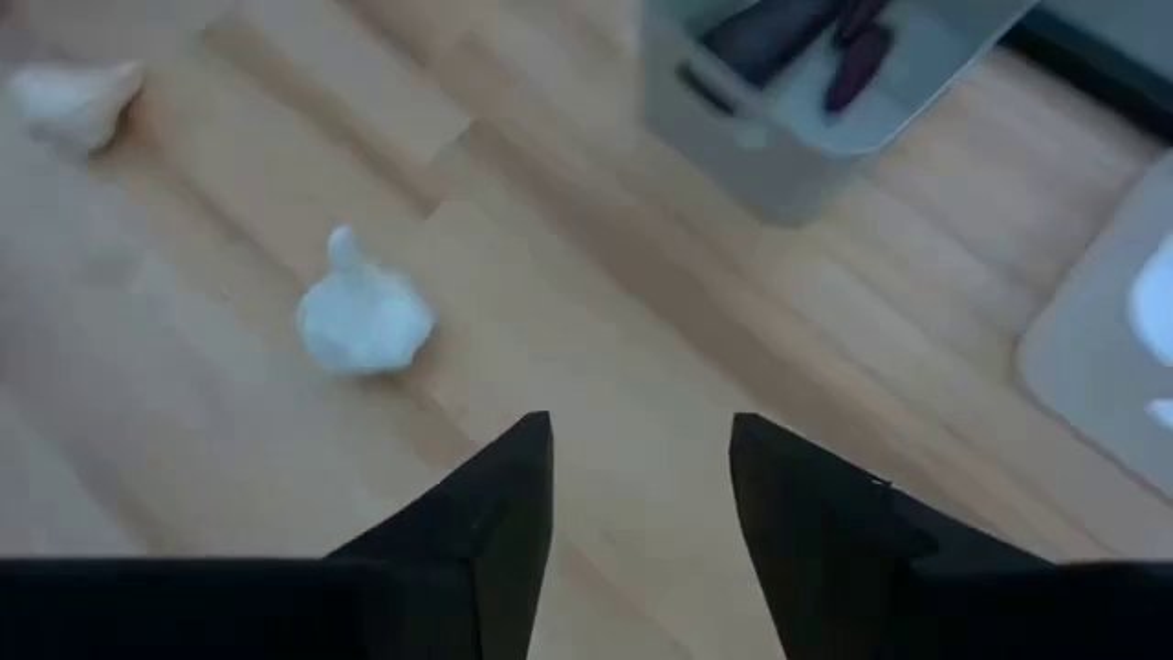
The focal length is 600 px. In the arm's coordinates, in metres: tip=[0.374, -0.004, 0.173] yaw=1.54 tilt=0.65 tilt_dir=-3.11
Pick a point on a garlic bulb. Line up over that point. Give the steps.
Garlic bulb: pixel (363, 316)
Where the gripper would land: (633, 484)
Gap right in the picture ≈ -0.121 m
Gap up in the picture ≈ 0.071 m
Picture right, in the arm's axes = (cos(yaw), sin(yaw)) = (cos(1.54), sin(1.54)) = (0.031, 1.000)
Picture up, in the arm's axes = (-sin(yaw), cos(yaw)) = (-1.000, 0.031)
Move = gap right × picture right + gap up × picture up = -0.121 × (0.031, 1.000) + 0.071 × (-1.000, 0.031) = (-0.075, -0.119) m
Goal = tip + move = (0.374, -0.004) + (-0.075, -0.119) = (0.299, -0.123) m
Length of the move = √((-0.075)² + (-0.119)²) = 0.141 m
Lined up already (within 0.02 m)? 0.141 ≥ 0.02, so no
